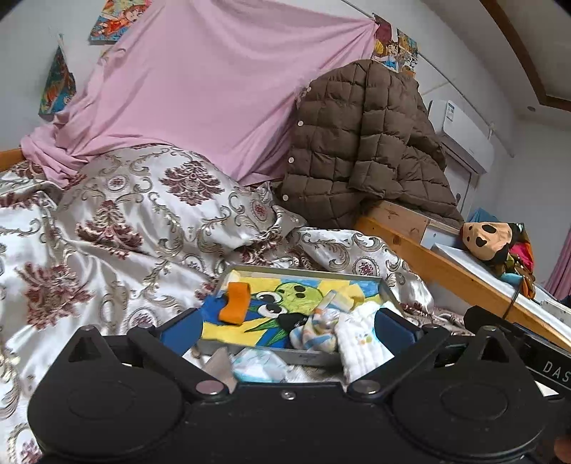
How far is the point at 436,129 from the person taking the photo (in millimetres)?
1360

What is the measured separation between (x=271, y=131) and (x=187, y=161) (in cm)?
45.5

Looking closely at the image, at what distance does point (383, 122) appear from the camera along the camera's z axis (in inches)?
28.53

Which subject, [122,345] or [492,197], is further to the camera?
[492,197]

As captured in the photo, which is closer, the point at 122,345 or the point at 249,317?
the point at 122,345

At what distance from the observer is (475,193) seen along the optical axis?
191.0 cm

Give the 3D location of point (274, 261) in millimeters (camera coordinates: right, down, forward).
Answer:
(-39, 43, 710)

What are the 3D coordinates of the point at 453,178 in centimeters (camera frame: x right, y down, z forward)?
(125.9, -50.7, 172.6)

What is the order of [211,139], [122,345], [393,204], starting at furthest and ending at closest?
[211,139], [393,204], [122,345]

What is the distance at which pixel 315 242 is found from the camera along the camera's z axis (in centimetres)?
76.7

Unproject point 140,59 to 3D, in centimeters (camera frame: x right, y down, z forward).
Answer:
(-57.0, -71.1, 71.8)

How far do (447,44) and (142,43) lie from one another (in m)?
1.957

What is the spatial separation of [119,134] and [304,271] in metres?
0.762

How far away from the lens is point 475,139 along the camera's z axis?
1456 millimetres

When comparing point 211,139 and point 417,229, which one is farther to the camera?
point 211,139

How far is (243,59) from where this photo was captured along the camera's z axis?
90.2 cm

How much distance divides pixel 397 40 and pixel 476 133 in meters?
0.864

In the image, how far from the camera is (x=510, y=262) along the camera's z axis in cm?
49.5

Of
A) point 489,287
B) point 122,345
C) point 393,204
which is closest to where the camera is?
point 122,345

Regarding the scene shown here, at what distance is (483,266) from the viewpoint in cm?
56.6

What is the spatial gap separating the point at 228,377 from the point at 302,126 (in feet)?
2.787

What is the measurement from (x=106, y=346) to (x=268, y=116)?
3.693 feet

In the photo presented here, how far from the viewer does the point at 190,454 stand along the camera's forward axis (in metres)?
0.037
